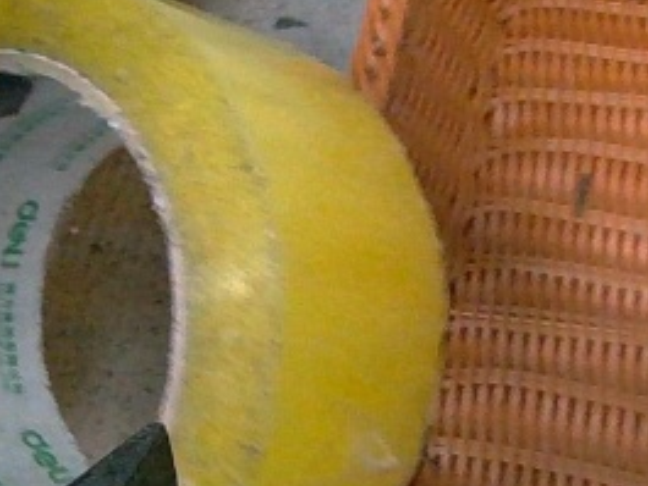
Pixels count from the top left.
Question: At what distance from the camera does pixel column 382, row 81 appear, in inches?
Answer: 11.8 in

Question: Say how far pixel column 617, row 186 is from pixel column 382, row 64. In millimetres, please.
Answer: 91 mm

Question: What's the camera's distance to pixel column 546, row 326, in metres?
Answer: 0.306 m

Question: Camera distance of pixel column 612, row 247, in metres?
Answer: 0.313 m

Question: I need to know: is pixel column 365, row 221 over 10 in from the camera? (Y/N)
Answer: N

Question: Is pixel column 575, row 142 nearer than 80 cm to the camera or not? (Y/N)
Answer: Y

